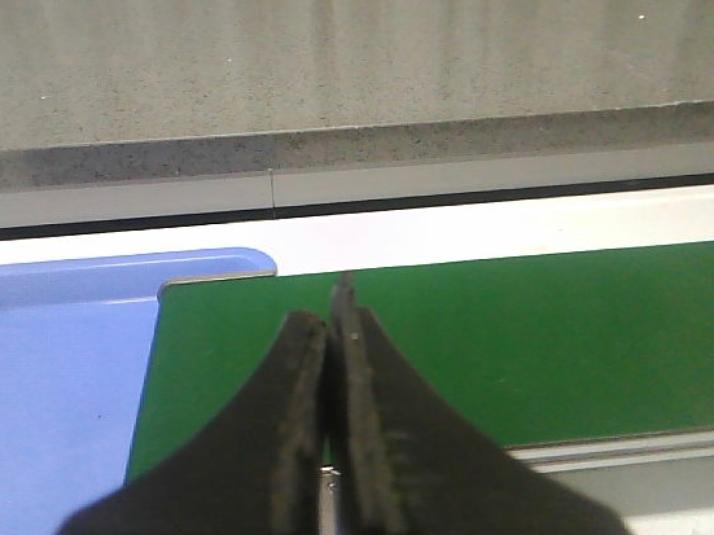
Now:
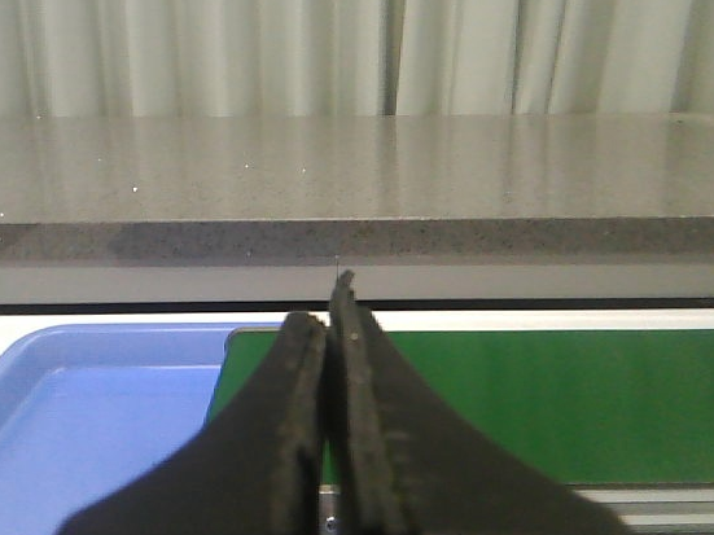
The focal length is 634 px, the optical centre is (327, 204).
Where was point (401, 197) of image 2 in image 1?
[334, 96]
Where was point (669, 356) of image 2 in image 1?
[590, 287]
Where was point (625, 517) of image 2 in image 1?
[538, 468]
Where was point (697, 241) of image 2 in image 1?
[629, 132]
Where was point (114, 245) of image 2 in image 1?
[29, 173]
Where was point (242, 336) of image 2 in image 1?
[178, 287]
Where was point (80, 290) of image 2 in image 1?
[2, 218]
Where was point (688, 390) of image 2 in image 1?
[605, 328]
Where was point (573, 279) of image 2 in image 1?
[507, 173]
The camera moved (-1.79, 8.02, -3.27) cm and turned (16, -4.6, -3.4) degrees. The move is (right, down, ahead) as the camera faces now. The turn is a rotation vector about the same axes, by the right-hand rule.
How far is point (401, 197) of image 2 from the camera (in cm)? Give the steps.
Match in image 1: (334, 96)
Lens distortion: small
With the camera's turn undone = (334, 96) rotated by (-16, 4.6, 3.4) degrees = (386, 276)
Disparity in y = 276 - 197 = 79 px
Pixels from centre = 276 - 204 = 72 px
Depth = (focal length * move down - pixels from centre * move ahead) / disparity = (634 * 8.02 - 72 * (-3.27)) / 79 = (5084.68 - (-235.44)) / 79 = 5320.12 / 79 = 67.3 cm
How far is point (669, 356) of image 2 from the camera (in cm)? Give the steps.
Match in image 1: (590, 287)
Lens distortion: small
With the camera's turn undone = (590, 287) rotated by (-16, 4.6, 3.4) degrees = (667, 506)
Disparity in y = 506 - 356 = 150 px
Pixels from centre = 506 - 204 = 302 px
Depth = (focal length * move down - pixels from centre * move ahead) / disparity = (634 * 8.02 - 302 * (-3.27)) / 150 = (5084.68 - (-987.54)) / 150 = 6072.22 / 150 = 40.5 cm
